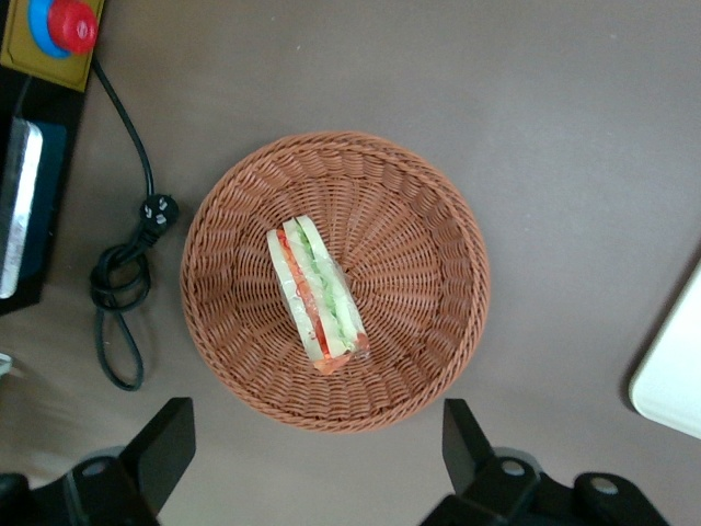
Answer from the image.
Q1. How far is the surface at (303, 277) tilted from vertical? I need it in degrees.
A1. 48

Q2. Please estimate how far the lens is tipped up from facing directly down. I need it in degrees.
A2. 11

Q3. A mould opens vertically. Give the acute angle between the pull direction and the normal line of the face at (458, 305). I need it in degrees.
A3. 66

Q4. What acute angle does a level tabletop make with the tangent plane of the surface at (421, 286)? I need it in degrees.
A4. 5

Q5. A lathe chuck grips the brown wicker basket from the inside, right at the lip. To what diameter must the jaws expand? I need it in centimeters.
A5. 27

